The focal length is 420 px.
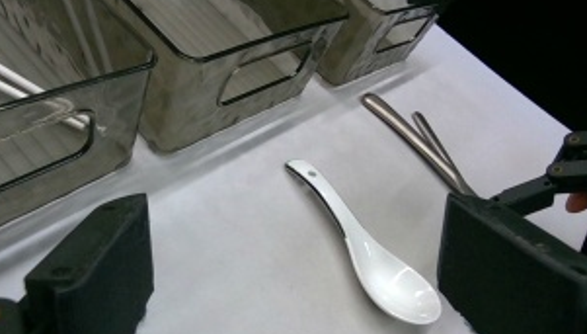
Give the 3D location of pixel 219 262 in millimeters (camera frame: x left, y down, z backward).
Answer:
(41, 53, -228)

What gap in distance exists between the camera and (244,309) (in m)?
0.217

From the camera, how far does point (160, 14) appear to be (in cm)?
34.2

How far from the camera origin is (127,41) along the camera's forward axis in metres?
0.207

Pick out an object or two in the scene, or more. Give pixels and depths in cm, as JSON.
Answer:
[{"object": "white ceramic spoon", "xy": [367, 249], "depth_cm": 26.5}]

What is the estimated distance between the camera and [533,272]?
7.5cm

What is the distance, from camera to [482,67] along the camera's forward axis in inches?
21.57

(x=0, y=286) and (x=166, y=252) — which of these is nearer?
(x=0, y=286)

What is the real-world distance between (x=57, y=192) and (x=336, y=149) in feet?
0.655

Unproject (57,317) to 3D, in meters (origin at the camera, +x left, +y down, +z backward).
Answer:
(0.036, 0.023, -0.060)

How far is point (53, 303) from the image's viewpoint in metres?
0.060

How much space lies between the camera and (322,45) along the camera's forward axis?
308mm

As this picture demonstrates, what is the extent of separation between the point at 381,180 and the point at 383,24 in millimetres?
121

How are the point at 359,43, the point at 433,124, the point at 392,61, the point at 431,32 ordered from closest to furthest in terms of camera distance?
the point at 359,43
the point at 433,124
the point at 392,61
the point at 431,32

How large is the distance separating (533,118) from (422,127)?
7.75 inches

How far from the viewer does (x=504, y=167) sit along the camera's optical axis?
42.0 centimetres

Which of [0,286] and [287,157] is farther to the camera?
[287,157]

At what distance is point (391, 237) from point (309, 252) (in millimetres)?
70
